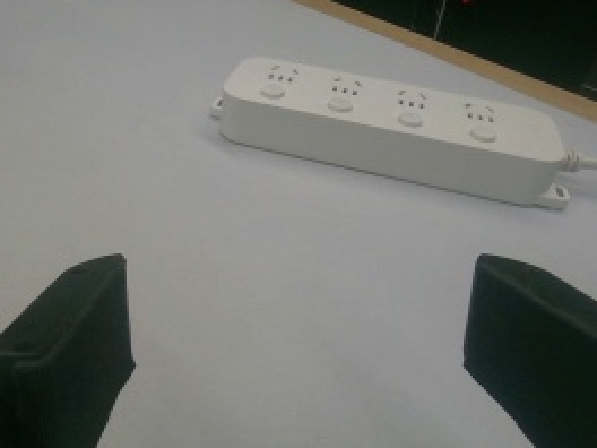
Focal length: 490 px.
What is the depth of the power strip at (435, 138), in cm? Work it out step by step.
Physical size ≈ 19.3 cm
Edge pixels: (222, 96), (561, 164)
Apparent size = √((561 − 222)² + (164 − 96)²) = 346 px
Depth = focal length × physical size / apparent size = 490 × 19.3 / 346 = 27.3 cm
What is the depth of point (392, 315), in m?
0.218
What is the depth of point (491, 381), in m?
0.091
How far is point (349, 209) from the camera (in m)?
0.272
